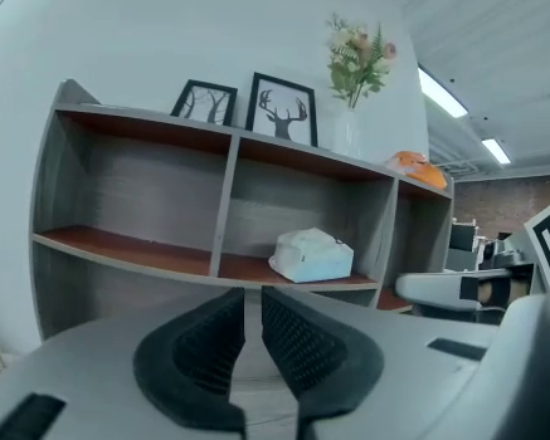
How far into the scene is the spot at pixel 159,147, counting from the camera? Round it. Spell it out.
Thirty-two centimetres
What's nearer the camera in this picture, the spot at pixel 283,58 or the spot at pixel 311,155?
The spot at pixel 311,155
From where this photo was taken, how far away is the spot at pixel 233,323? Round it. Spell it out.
Ten centimetres
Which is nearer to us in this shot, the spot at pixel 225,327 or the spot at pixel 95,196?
The spot at pixel 225,327
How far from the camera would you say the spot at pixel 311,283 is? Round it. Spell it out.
Thirty-one centimetres
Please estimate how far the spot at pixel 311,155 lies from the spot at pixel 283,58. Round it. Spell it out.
Thirty-two centimetres
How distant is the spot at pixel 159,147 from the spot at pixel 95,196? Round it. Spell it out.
Seventeen centimetres
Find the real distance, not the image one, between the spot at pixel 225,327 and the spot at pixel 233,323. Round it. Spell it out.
One centimetre
